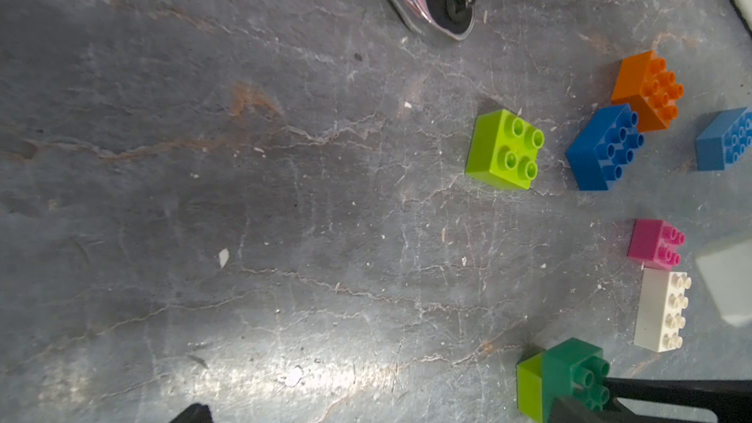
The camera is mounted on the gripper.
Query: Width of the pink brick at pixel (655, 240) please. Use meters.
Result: 0.036
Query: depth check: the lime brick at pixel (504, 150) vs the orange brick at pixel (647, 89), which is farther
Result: orange brick
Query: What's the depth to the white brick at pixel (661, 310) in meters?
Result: 0.278
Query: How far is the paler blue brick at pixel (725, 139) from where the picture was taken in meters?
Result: 0.301
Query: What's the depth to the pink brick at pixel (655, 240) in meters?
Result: 0.261
